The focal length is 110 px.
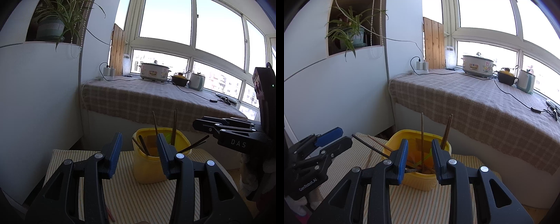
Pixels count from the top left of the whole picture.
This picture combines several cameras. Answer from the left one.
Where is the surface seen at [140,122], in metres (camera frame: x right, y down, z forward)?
(0.006, 0.059, 0.462)

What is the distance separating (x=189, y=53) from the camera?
36.47 inches

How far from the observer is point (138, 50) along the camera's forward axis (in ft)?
3.480

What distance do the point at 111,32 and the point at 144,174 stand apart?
0.810m

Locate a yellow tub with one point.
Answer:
[148, 172]

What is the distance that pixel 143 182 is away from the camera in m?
0.247

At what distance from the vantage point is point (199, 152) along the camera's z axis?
1.259 feet

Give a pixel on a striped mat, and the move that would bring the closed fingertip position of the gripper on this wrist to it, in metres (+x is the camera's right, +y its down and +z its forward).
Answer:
(131,198), offset (-0.018, 0.198, 0.073)

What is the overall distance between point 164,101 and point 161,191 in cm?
32.7

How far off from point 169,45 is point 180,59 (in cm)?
19.5

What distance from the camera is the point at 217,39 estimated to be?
78.8 cm

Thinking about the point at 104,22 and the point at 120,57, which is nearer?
the point at 104,22

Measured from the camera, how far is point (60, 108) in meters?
0.372

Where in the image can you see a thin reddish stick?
[109,215]

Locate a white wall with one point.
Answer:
(43, 103)

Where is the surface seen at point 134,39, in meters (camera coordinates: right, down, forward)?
(-0.040, -0.755, 0.970)

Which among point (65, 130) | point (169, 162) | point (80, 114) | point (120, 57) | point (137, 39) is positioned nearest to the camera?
point (169, 162)

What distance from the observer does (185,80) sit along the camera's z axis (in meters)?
0.875

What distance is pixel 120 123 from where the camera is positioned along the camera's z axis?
493mm

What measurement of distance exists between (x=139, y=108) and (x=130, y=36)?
942 millimetres

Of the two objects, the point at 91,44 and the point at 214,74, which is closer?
the point at 91,44
